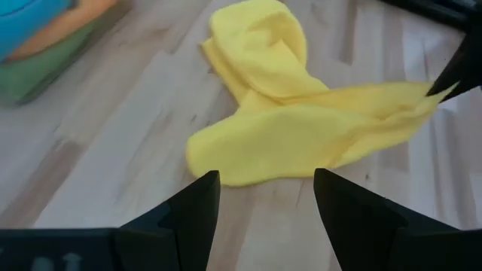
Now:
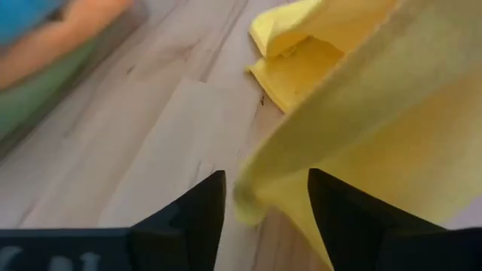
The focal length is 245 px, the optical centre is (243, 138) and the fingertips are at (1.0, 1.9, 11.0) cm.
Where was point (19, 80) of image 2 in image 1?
[45, 48]
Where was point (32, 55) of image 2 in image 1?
[59, 30]
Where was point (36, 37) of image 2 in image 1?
[61, 20]
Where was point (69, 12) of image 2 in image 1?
[82, 2]
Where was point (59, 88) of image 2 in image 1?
[70, 55]
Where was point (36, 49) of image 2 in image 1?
[62, 27]
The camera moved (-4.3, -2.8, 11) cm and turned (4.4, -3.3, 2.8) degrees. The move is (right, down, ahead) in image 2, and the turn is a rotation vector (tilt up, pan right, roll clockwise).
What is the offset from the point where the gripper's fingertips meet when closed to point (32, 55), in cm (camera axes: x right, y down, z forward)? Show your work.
Same point in image 1: (59, 30)
Lens distortion: small
Without the rotation = (59, 30) rotated by (-4.4, 3.3, -2.8) degrees = (81, 64)
Disparity in x = 81 - 32 = 49 px
Pixels from centre = 81 - 243 = -162 px
Depth = (focal length × move right - pixels from centre × move ahead) / disparity = (245 × (-4.3) - (-162) × 11) / 49 = (-1053.5 - (-1782)) / 49 = 728.5 / 49 = 14.9 cm
Right of the camera ≈ -13.1 cm
Down from the camera ≈ -5.1 cm
Offset = (right, down, depth) - fingertips = (-13.1, -5.1, 14.9) - (1.0, 1.9, 11.0) = (-14.1, -7.0, 3.9) cm
Is that point where the fingertips would close? no
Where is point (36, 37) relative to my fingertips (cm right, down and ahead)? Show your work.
Same point in image 1: (61, 20)
Lens distortion: small
Without the rotation = (61, 20) rotated by (-4.4, 3.3, -2.8) degrees = (82, 54)
Disparity in x = 82 - 36 = 46 px
Pixels from centre = 82 - 243 = -161 px
Depth = (focal length × move right - pixels from centre × move ahead) / disparity = (245 × (-4.3) - (-161) × 11) / 46 = (-1053.5 - (-1771)) / 46 = 717.5 / 46 = 15.6 cm
Right of the camera ≈ -13.4 cm
Down from the camera ≈ -6.6 cm
Offset = (right, down, depth) - fingertips = (-13.4, -6.6, 15.6) - (1.0, 1.9, 11.0) = (-14.4, -8.5, 4.6) cm
Is that point where the fingertips would close? no
